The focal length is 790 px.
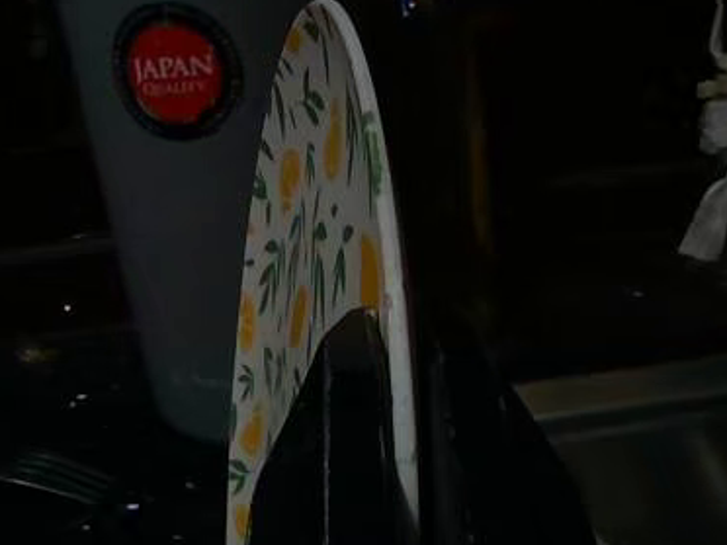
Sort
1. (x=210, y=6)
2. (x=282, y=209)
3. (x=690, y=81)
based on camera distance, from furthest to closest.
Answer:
1. (x=690, y=81)
2. (x=210, y=6)
3. (x=282, y=209)

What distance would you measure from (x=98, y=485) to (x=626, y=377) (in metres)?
0.248

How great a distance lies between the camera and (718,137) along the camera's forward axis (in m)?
0.397

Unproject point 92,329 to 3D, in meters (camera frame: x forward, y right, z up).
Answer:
(0.455, -0.158, -0.032)

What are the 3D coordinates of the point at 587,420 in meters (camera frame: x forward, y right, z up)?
(0.388, 0.105, -0.070)

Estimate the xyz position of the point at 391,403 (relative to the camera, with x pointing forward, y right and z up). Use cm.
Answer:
(8.2, 0.3, -1.3)

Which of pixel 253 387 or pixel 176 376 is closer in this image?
pixel 253 387

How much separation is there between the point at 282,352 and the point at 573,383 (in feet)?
0.728

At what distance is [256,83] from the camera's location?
10.92 inches

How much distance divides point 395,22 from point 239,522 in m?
0.214

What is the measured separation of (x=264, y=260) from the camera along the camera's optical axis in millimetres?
227

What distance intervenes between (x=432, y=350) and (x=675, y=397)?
1.120 ft

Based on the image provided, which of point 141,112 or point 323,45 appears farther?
point 141,112

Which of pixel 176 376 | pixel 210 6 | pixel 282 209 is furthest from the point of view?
pixel 176 376

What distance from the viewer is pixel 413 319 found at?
8.8 cm

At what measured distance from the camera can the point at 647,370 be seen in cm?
39.7

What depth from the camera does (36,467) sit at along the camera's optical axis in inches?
13.43

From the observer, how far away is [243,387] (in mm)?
245

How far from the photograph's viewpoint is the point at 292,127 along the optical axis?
192 millimetres

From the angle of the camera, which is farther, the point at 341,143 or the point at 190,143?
the point at 190,143

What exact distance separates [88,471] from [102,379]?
0.077 m

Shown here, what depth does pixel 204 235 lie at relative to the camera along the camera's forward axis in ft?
0.994

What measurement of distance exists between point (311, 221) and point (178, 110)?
0.412 ft
